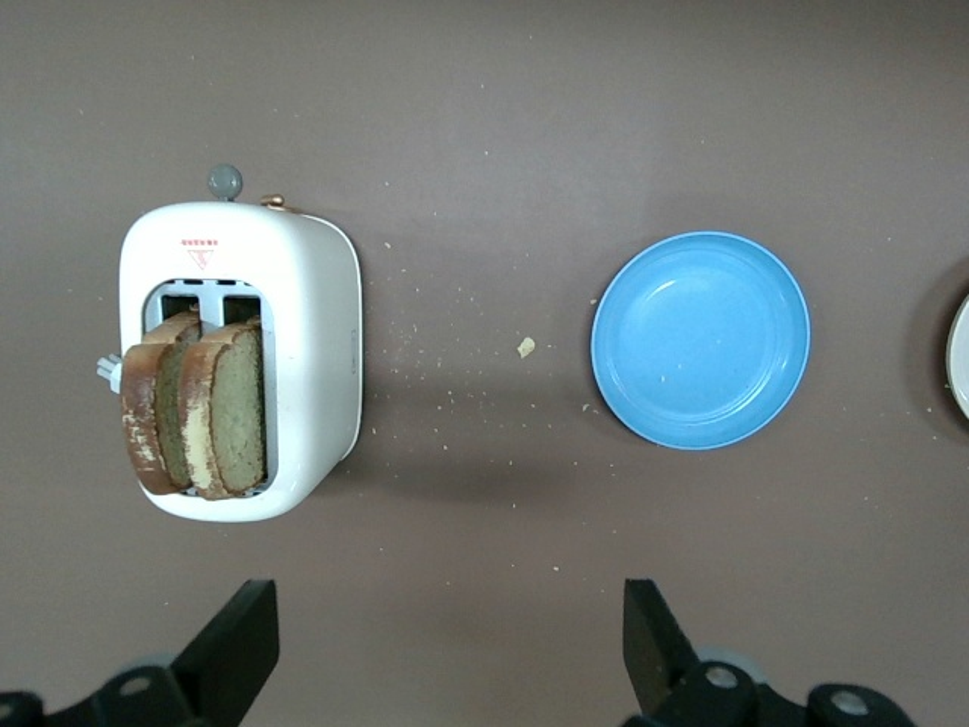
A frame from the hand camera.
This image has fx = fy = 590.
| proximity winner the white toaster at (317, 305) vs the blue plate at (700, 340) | the white toaster |
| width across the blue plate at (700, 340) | 20 cm |
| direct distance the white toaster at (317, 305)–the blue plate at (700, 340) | 34 cm |
